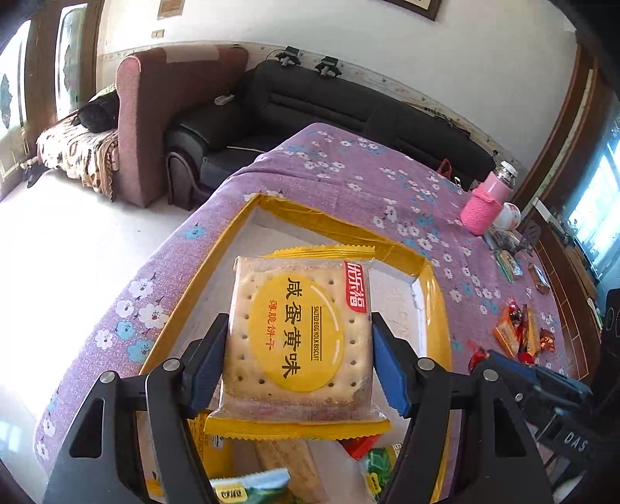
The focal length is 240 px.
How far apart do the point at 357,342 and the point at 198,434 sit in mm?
109

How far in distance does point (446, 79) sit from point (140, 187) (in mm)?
2047

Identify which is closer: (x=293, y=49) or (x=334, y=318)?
(x=334, y=318)

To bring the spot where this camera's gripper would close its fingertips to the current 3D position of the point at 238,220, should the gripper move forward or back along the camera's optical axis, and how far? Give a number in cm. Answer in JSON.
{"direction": "forward", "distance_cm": 9.2}

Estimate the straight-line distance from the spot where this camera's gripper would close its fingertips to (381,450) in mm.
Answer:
141

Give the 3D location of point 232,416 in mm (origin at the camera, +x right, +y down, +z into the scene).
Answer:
(-27, 67, 79)

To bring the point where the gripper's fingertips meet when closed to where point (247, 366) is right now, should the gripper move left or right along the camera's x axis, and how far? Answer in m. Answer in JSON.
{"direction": "left", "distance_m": 0.021}

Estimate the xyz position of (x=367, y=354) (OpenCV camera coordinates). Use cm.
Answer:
(3.0, 4.4, 9.5)

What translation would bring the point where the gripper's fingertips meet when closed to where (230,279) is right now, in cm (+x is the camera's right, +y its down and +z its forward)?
(-6.2, -1.2, 8.4)

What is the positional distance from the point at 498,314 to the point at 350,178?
1.221 feet

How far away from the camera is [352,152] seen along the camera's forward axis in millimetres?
529

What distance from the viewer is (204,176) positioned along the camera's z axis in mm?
1080

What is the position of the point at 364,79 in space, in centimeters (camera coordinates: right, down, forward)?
(44.5, -117.7, 125.4)

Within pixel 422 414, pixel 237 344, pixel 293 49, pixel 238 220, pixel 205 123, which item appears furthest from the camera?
pixel 293 49

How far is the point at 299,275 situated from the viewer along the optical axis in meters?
0.114

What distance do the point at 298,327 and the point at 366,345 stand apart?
1.23 inches

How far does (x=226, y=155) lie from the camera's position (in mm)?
1064

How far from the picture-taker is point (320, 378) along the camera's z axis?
8.9 centimetres

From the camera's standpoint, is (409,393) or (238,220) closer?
(409,393)

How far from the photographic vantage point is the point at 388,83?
1.227m

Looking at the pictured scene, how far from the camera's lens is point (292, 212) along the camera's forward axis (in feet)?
0.855

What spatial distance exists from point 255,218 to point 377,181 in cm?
30.7

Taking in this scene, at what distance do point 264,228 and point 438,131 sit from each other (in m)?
1.503

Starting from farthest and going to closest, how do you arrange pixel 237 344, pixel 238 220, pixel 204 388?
1. pixel 238 220
2. pixel 237 344
3. pixel 204 388

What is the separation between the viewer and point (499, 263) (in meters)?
0.401

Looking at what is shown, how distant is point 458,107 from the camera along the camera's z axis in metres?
1.153

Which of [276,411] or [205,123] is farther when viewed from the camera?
[205,123]
